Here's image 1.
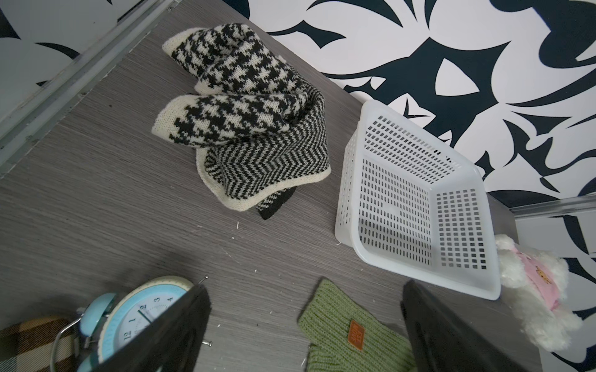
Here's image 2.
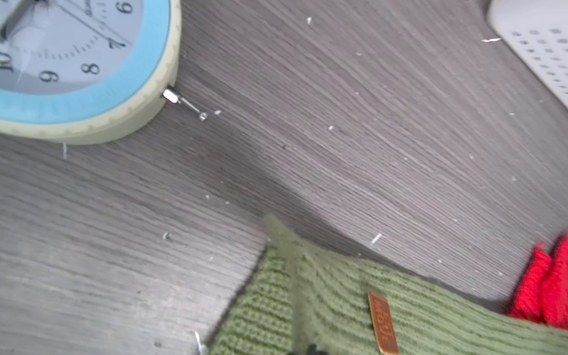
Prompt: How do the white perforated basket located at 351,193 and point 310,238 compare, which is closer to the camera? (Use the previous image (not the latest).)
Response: the white perforated basket located at 351,193

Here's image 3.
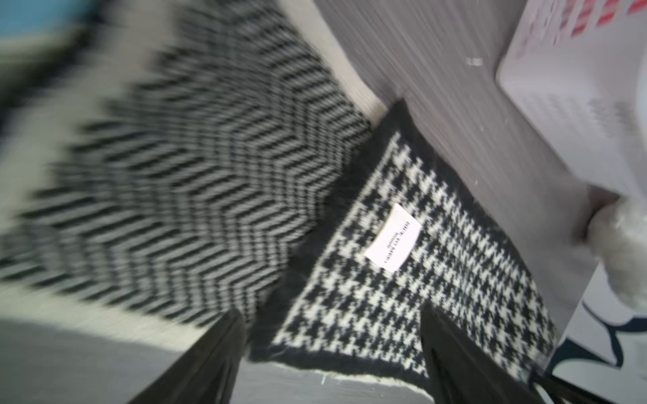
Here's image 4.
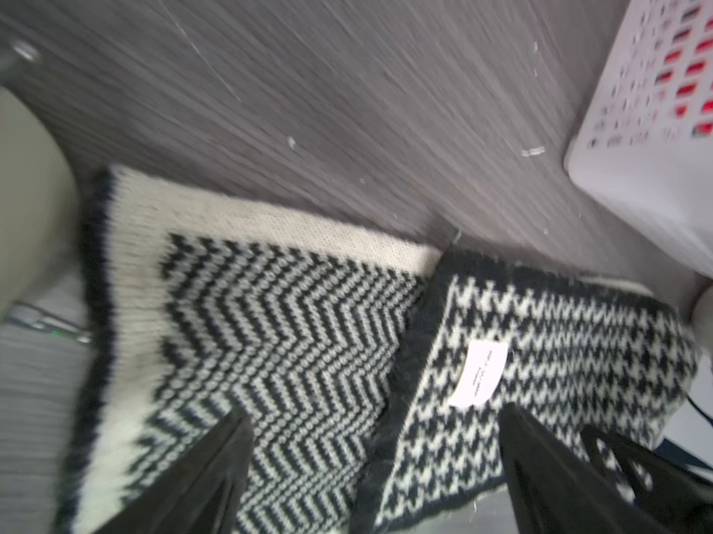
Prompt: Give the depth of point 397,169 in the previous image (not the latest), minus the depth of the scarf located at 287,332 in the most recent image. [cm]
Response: 3.0 cm

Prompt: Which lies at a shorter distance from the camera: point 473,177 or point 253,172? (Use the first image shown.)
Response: point 253,172

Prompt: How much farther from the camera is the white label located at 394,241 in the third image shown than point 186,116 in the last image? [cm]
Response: 8.2 cm

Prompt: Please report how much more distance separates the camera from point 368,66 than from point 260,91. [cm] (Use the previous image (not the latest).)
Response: around 2.7 cm

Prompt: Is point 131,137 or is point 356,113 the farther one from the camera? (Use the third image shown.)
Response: point 356,113

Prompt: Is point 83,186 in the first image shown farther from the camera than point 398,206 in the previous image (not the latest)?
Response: yep

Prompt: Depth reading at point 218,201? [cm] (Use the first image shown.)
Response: around 31.0 cm

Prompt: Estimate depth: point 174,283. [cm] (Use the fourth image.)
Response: around 12.4 cm

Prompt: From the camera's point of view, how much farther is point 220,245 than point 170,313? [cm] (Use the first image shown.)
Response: around 21.7 cm

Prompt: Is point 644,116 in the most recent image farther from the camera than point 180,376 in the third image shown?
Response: yep

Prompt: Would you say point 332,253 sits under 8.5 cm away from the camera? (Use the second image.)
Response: nope

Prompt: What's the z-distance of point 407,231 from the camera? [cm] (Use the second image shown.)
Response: around 21.9 cm

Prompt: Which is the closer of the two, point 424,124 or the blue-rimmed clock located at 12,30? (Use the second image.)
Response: the blue-rimmed clock located at 12,30

